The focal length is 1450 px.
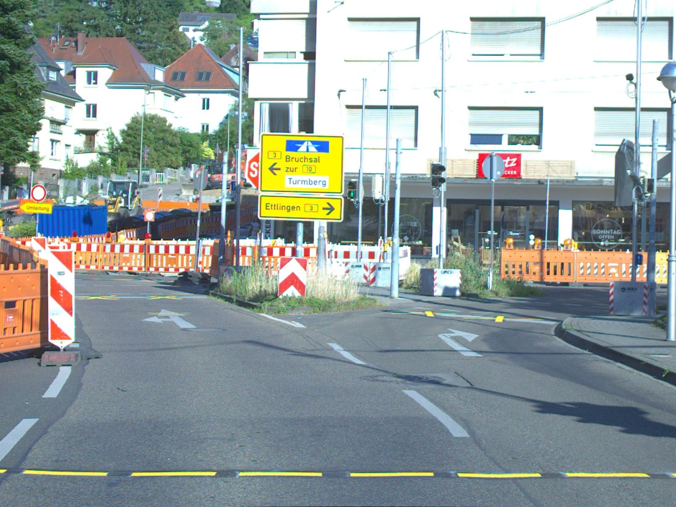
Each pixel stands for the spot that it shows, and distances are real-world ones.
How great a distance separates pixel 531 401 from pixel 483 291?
19.7 m

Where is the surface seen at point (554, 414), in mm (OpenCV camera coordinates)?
(1829, 1351, 12231)

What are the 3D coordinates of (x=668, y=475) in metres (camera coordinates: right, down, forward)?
(2.11, 1.41, 9.22)

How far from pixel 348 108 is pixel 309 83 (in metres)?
1.88

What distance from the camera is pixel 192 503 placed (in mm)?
8115

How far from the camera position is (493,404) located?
12.9 meters

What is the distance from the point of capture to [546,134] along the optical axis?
159ft

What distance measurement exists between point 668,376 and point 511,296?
56.6 ft

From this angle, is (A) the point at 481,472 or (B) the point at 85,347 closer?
(A) the point at 481,472

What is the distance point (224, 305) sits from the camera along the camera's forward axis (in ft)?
92.1

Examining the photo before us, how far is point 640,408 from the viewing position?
41.8ft

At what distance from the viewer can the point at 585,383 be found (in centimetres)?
1508

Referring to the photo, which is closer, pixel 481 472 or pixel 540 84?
pixel 481 472

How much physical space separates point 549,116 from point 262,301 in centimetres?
2374

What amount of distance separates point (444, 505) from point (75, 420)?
4.29 m

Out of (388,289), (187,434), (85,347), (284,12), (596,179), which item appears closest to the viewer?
(187,434)

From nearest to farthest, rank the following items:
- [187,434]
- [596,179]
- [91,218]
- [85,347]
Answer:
[187,434]
[85,347]
[596,179]
[91,218]

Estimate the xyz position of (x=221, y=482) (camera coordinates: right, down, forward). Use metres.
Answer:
(-0.71, 1.39, 8.83)

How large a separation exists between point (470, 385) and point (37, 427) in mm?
5114

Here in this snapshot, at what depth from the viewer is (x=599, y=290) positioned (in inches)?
1487

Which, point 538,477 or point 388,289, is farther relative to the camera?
point 388,289

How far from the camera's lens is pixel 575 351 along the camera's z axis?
19.4m

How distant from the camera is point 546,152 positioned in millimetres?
48307
